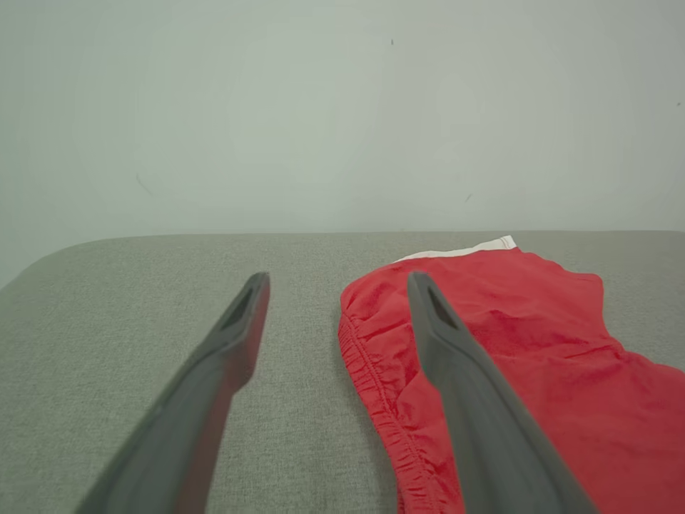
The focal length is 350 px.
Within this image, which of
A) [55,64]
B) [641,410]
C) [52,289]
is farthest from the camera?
[55,64]

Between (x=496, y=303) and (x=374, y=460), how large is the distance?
0.173 metres

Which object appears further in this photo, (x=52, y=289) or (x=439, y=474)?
(x=52, y=289)

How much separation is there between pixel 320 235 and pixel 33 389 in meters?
0.314

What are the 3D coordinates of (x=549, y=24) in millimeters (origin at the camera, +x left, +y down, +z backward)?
(-320, -359, -517)

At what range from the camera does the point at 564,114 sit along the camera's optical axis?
591 millimetres

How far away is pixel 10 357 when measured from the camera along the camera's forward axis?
0.845 feet

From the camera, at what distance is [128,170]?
0.536 m

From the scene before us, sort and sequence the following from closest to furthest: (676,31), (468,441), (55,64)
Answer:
(468,441)
(55,64)
(676,31)

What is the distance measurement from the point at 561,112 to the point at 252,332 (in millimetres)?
696

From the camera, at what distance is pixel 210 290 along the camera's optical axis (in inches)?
12.93

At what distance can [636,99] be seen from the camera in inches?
23.38

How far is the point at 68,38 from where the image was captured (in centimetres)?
44.1

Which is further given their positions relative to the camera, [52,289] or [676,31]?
[676,31]

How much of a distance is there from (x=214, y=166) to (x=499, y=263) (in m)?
0.442

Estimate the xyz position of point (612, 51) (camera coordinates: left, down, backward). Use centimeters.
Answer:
(-44.4, -33.9, -54.8)

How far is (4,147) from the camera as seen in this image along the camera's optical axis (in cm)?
49.3

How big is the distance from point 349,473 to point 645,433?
0.649 ft

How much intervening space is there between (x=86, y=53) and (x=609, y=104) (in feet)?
2.750

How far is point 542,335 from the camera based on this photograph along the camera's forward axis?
0.278 m

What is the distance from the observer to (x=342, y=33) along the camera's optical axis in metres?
0.486

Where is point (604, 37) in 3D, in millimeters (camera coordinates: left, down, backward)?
(-424, -354, -537)

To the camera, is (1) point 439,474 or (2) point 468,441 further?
(1) point 439,474
